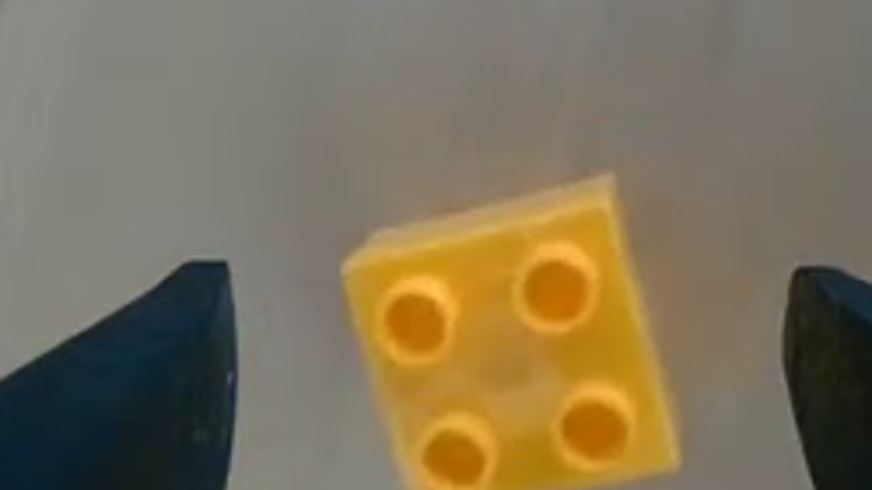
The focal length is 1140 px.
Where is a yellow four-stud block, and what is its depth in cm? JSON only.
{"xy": [509, 344], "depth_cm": 12.4}
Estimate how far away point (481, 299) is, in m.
0.124
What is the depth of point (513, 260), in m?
0.122
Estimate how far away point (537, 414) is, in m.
0.125
